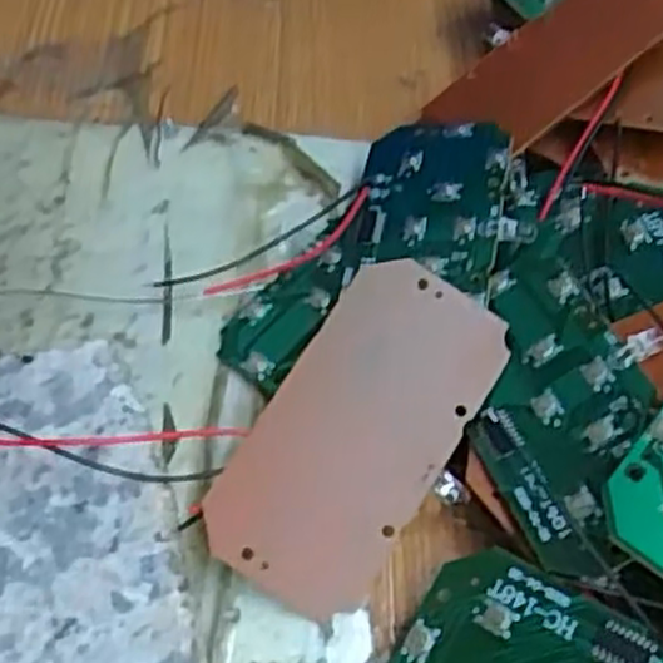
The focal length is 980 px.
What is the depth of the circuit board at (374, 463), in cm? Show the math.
Opposite edges: (452, 285), (260, 591)
Real size ≈ 7.6 cm
Apparent size = sqrt((452 - 260)^2 + (591 - 285)^2) = 361 px
Depth = focal length * real size / apparent size = 980 * 7.6 / 361 = 20.6 cm
